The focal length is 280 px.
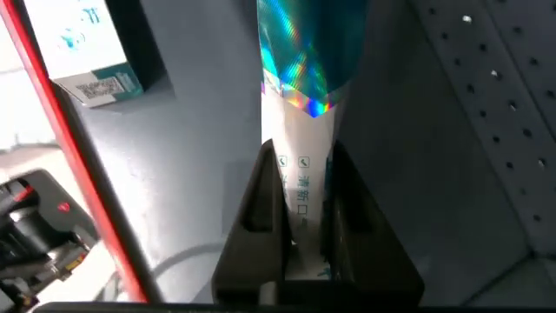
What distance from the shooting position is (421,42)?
25.5cm

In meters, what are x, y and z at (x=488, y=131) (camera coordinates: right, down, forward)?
(0.177, -0.020, 0.238)

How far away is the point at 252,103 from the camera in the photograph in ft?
0.708

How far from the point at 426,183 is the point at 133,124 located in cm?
23.4

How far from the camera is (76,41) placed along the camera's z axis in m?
0.150

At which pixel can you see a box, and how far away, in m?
(82, 48), 0.151 m

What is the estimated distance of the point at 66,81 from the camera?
5.90 inches

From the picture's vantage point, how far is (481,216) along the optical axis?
0.820ft

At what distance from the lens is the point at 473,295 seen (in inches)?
9.39

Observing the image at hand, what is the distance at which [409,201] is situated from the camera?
9.30 inches

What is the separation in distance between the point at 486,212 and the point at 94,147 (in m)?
0.316

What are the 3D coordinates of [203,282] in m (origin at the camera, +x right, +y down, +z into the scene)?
(-0.047, 0.082, 0.186)

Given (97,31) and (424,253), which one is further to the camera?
(424,253)

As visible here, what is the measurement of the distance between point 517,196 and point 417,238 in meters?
0.094

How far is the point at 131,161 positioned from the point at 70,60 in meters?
0.068

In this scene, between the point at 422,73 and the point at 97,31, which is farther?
the point at 422,73

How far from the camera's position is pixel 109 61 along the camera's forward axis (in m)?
0.153
